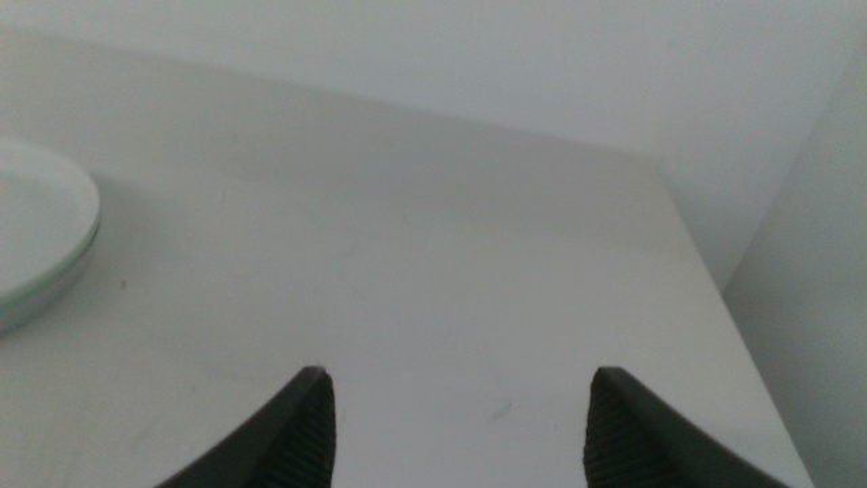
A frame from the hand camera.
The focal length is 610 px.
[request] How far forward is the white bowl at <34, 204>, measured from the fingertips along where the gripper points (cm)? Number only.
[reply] 25.2
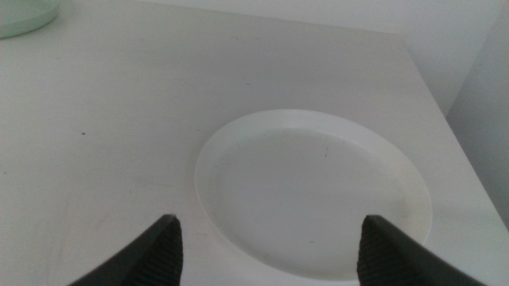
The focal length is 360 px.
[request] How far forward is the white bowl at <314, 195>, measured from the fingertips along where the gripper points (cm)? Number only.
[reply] 16.5
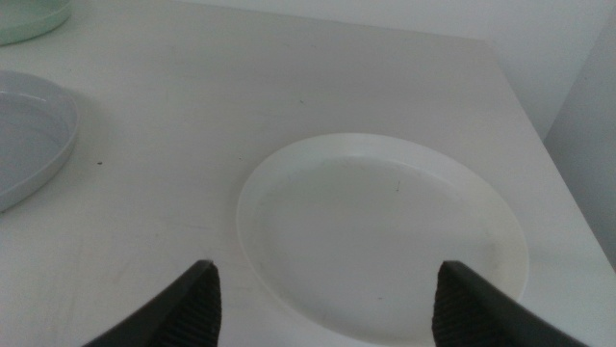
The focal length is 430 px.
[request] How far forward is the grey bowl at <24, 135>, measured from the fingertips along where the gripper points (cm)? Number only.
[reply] 23.3
